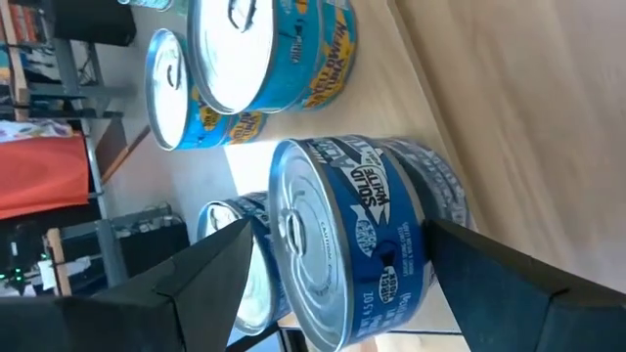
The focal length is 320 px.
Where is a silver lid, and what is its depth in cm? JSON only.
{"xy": [166, 67], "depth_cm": 21.7}
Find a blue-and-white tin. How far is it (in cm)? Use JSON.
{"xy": [272, 45], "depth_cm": 14.1}
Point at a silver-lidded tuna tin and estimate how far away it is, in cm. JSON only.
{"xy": [264, 307], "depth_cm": 17.5}
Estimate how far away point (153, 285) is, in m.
0.061
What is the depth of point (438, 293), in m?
0.166
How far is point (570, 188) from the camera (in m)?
0.160
